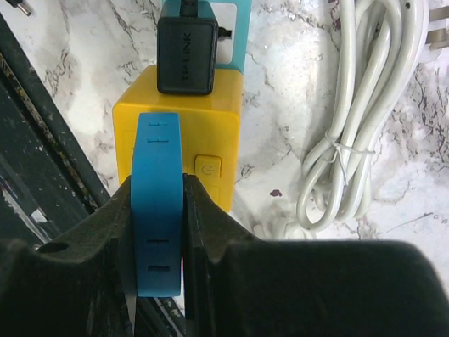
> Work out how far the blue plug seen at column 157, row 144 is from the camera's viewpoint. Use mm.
about 119 mm
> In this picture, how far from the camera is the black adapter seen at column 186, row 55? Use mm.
about 145 mm
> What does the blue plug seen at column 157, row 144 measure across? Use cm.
about 1.7 cm
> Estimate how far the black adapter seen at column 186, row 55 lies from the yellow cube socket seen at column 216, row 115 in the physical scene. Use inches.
about 1.2 in
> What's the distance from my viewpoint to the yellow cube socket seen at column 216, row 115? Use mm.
about 148 mm
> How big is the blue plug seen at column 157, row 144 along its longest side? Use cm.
about 7.0 cm
